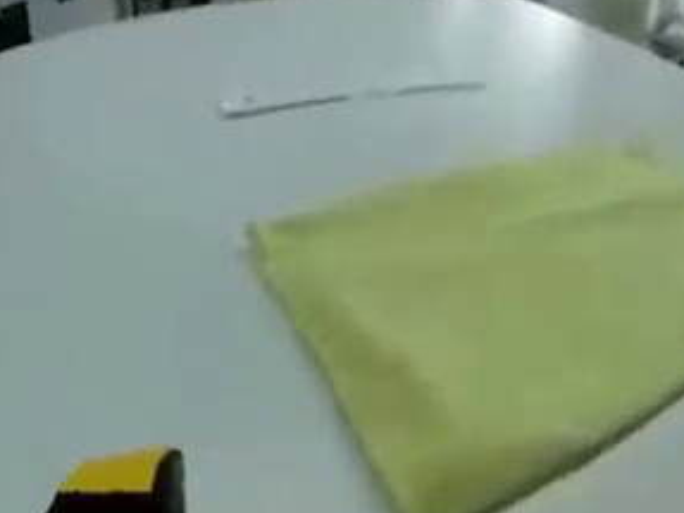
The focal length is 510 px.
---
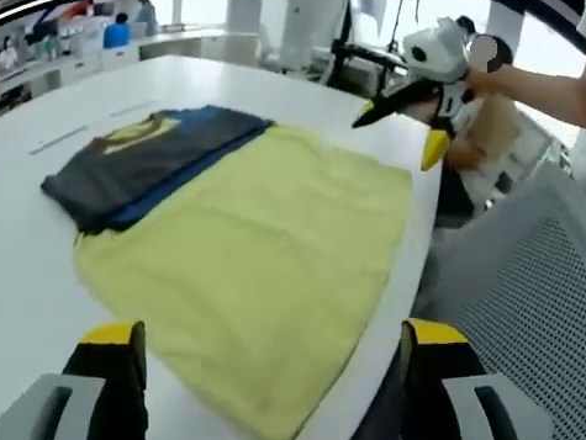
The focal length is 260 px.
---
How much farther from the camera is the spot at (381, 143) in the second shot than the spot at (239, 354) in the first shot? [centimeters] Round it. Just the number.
19
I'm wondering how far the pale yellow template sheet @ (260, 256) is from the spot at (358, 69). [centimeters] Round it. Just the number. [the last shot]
221
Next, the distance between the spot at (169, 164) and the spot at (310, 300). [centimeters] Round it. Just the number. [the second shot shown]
23
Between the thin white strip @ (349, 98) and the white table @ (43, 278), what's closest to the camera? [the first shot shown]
white table
